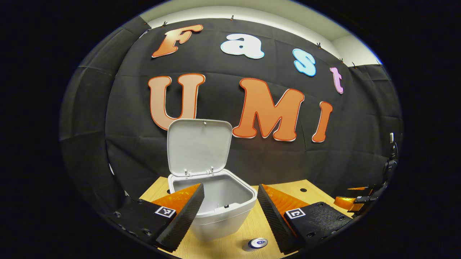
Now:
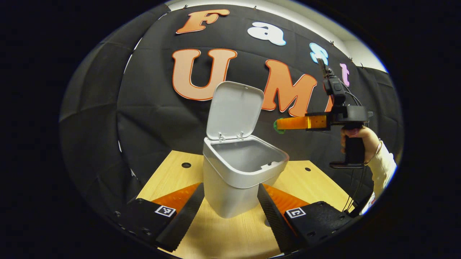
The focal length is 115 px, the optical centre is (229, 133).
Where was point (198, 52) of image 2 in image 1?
[170, 79]
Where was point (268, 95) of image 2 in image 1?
[245, 121]
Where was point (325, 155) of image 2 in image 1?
[323, 171]
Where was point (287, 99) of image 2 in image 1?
[269, 122]
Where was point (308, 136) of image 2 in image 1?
[301, 156]
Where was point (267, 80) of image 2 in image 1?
[243, 104]
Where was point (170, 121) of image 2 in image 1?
[152, 150]
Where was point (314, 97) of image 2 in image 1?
[302, 115]
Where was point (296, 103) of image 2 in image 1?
[281, 125]
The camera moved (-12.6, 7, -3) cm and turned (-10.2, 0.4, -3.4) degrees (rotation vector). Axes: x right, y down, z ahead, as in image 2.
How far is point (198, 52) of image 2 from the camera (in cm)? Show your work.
Same point in image 1: (170, 79)
Lens distortion: too large to triangulate
Depth ≈ 44.2 cm
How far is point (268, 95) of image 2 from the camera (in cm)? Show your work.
Same point in image 1: (245, 121)
Lens distortion: too large to triangulate
Depth ≈ 57.4 cm
